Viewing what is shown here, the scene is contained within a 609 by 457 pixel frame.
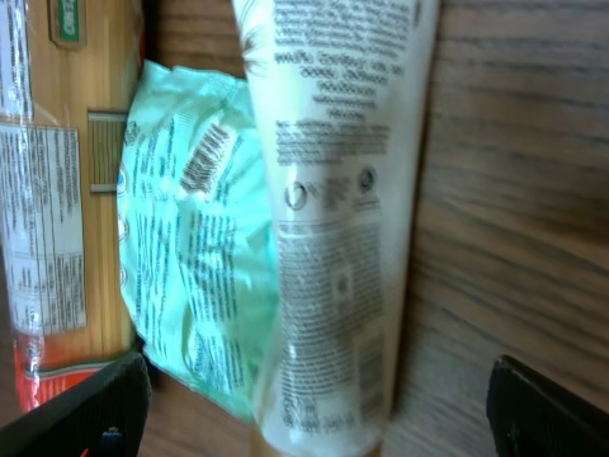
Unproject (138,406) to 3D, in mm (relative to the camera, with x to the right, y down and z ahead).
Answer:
(-36, 39, 91)

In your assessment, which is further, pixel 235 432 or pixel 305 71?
pixel 235 432

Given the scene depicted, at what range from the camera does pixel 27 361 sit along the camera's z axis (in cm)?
17.5

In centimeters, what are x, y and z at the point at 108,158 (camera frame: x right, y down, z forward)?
(-7.6, -2.7, 16.1)

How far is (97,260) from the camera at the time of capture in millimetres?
167

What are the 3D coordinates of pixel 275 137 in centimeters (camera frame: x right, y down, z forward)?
(-0.7, -2.2, 10.1)

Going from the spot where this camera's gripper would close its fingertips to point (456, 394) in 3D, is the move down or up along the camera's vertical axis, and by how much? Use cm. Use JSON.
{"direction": "down", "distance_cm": 2.7}

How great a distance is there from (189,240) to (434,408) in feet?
0.37

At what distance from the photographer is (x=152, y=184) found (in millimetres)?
152

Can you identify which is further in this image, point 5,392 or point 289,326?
point 5,392

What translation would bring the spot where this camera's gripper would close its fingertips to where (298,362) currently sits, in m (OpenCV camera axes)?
(-0.004, 0.003, 0.019)

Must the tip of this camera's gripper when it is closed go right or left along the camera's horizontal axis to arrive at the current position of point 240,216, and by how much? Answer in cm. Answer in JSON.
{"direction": "left", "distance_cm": 2.5}

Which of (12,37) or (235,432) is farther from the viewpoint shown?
(235,432)

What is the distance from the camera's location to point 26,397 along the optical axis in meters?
0.18

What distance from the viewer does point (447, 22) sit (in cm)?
12.4

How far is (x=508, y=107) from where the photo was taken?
12.2 centimetres

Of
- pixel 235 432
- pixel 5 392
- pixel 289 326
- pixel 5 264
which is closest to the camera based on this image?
pixel 289 326

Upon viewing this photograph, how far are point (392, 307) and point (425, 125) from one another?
0.06 meters

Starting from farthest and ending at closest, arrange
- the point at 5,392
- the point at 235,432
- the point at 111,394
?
the point at 5,392 > the point at 235,432 > the point at 111,394

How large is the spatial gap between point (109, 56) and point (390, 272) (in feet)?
0.42

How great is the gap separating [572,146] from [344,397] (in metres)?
0.10

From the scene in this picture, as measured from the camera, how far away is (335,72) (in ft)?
0.34

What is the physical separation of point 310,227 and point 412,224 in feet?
0.17

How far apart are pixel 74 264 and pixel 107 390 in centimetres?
10.2

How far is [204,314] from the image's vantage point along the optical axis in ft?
0.50

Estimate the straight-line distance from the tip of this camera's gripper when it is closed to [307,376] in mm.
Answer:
21

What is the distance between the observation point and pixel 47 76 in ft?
0.47
